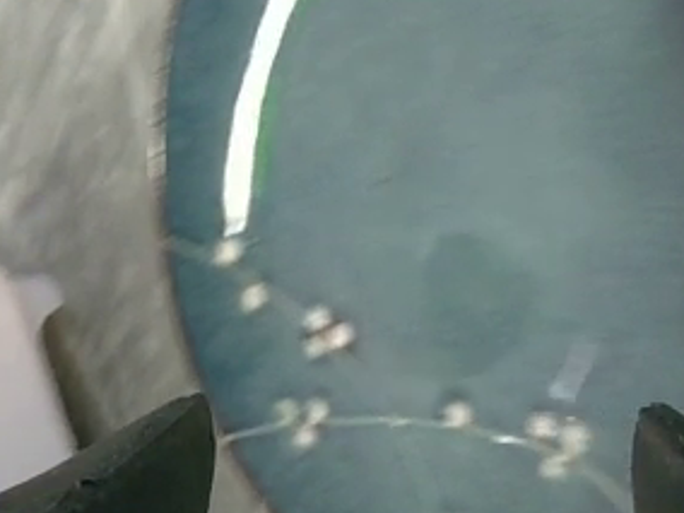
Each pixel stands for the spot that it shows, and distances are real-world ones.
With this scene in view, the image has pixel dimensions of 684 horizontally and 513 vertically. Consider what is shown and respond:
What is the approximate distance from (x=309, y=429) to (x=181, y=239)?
0.248 ft

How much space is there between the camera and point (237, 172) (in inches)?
11.69

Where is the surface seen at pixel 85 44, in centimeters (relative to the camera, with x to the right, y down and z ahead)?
(-11.5, -9.5, 44.8)

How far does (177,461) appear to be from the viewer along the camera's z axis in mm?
132

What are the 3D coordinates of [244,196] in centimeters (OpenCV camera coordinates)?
(-2.9, -1.8, 29.7)

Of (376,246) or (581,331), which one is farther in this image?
(376,246)

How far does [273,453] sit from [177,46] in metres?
0.126

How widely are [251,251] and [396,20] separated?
92mm

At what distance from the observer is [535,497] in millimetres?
215

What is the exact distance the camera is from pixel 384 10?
0.243m

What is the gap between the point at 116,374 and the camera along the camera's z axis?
18.17 inches

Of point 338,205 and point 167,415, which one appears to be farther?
point 338,205

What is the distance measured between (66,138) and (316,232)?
235 mm

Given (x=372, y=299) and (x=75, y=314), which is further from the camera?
(x=75, y=314)

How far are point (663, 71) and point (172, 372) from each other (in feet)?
0.971

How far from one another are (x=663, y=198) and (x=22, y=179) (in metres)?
0.414

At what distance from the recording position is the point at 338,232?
10.74 inches

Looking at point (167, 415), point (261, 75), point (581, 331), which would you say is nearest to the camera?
point (167, 415)

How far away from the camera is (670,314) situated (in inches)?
7.00

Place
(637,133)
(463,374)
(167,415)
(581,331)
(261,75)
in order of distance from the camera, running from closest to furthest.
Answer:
(167,415)
(637,133)
(581,331)
(463,374)
(261,75)

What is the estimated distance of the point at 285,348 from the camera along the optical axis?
0.293 meters

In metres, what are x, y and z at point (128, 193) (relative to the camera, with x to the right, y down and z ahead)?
(-0.093, -0.027, 0.432)

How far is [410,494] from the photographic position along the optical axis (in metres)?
0.251
